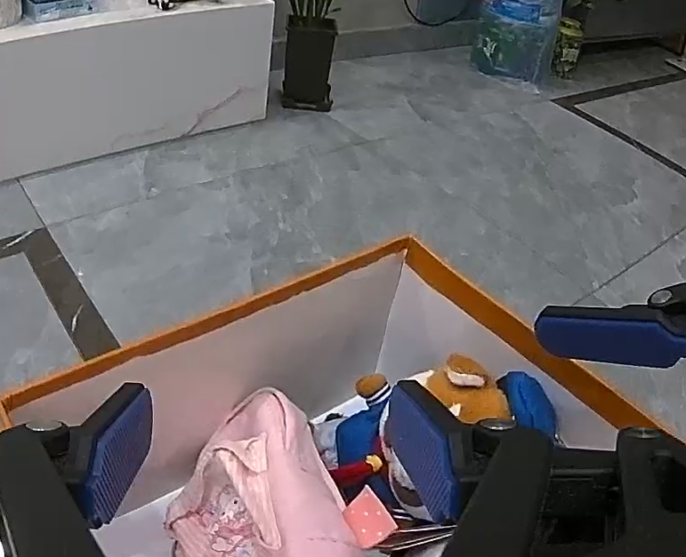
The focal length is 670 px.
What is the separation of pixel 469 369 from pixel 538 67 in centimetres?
196.7

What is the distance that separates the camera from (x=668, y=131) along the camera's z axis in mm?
1978

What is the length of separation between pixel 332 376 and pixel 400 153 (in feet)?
4.095

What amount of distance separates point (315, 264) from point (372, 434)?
0.878 metres

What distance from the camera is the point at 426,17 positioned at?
2.125m

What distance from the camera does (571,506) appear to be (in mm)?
93

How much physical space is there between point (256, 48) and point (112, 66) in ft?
1.151

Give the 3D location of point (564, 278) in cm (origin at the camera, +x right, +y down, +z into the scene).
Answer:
(43.3, 0.4, 125.0)

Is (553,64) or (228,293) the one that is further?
(553,64)

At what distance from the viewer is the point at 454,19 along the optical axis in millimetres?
2211

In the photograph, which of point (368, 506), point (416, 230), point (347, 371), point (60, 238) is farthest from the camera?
point (416, 230)

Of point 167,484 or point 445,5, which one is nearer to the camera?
point 167,484

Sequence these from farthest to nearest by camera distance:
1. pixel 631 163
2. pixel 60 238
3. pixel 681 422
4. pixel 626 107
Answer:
pixel 626 107, pixel 631 163, pixel 60 238, pixel 681 422

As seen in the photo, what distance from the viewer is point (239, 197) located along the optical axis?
4.269 ft

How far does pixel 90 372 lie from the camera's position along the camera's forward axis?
0.768ft

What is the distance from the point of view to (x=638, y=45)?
112.22 inches

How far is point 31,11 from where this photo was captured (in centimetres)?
116.6

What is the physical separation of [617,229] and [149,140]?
1.072 metres

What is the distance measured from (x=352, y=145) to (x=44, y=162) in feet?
2.314

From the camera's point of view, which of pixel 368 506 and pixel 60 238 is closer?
pixel 368 506

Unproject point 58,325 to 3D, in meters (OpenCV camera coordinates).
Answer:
(-0.434, 0.077, 0.954)

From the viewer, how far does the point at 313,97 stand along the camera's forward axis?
166.5 cm

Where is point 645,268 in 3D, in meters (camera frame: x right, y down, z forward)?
(0.649, -0.013, 1.321)
